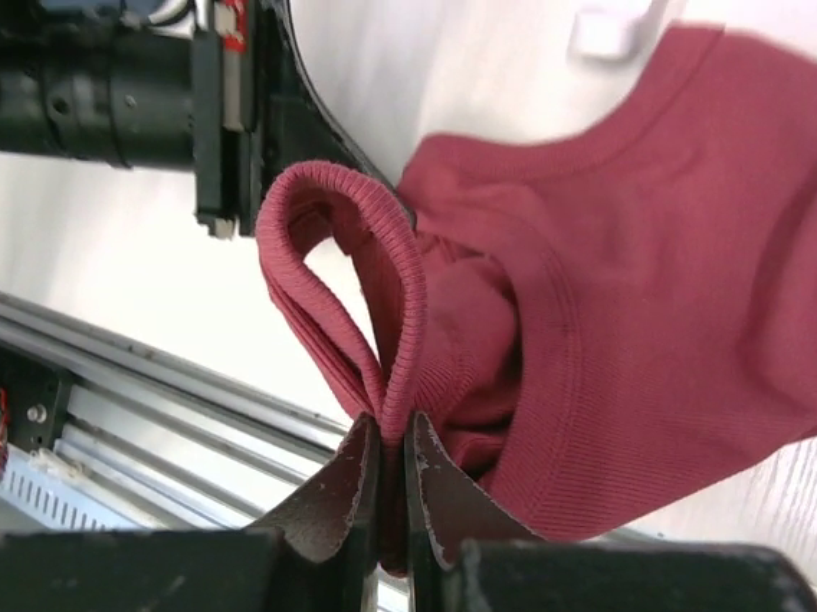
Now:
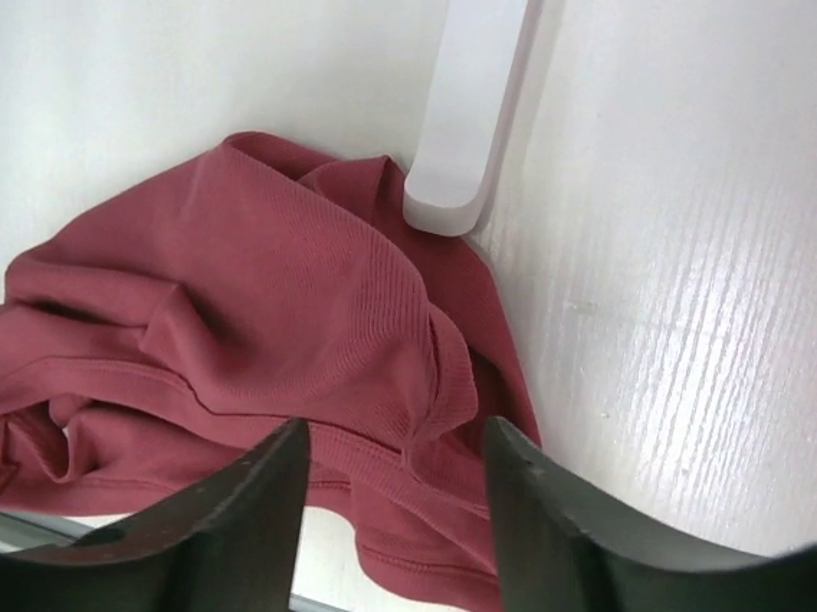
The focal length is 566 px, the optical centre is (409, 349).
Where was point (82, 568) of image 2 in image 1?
on the gripper
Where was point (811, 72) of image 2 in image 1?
out of view
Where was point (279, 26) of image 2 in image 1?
out of view
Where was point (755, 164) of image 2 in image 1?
out of view
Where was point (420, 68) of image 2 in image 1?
out of view
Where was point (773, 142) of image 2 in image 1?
out of view
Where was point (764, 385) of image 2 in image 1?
out of view
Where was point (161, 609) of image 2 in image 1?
on the gripper
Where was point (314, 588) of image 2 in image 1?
hidden
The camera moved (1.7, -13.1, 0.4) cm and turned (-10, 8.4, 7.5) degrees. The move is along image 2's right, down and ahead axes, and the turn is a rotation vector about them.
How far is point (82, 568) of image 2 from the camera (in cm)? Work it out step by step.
In image 1: it moves with the camera, so can't triangulate
Depth by eye ≈ 4.3 cm
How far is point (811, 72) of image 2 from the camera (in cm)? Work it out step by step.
In image 1: out of view, so can't triangulate
Depth by eye ≈ 19.4 cm
